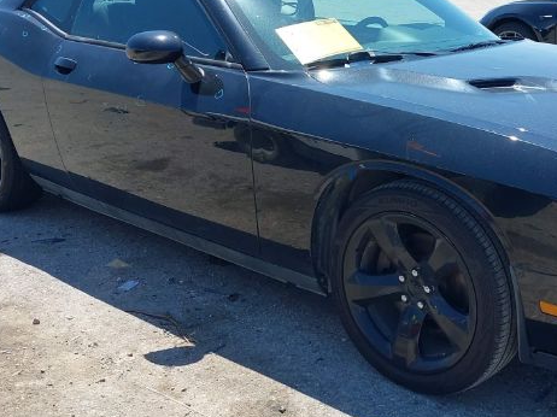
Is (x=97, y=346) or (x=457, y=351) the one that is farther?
(x=97, y=346)

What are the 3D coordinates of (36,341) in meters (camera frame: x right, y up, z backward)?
(-1.01, -0.56, -3.58)

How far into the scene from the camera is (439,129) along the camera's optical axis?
2.69 meters

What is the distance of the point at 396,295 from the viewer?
3.01m

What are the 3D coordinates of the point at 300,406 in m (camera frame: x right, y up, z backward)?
(0.08, -0.72, -2.99)

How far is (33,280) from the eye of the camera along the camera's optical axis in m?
4.19

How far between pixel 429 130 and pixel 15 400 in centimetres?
182

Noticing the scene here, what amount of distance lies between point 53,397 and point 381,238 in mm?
1361

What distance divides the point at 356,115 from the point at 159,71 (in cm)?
111

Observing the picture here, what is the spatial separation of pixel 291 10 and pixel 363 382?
1.63 m

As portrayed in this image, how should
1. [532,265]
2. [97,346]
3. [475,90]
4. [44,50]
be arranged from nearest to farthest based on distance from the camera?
[532,265], [475,90], [97,346], [44,50]

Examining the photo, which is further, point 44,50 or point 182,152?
point 44,50

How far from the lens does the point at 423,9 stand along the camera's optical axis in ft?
13.3

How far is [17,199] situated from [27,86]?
34.0 inches

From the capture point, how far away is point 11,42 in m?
4.56

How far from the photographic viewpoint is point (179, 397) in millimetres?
3112

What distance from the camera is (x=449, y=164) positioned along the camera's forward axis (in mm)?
2616

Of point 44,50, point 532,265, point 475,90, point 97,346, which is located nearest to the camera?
point 532,265

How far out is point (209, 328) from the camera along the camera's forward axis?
11.8ft

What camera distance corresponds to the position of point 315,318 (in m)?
3.64

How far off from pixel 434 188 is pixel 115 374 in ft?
4.86

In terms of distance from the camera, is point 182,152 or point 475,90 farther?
point 182,152

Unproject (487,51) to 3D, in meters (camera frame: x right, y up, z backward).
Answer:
(0.97, 0.73, -3.68)
